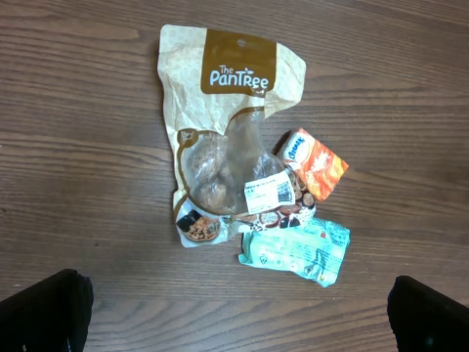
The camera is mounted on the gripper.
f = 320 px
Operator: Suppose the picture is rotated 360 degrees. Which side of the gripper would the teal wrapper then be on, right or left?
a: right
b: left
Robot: a
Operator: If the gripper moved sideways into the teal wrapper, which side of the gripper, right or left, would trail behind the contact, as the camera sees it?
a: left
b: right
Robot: a
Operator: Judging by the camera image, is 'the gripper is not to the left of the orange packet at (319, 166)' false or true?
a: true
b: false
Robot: b
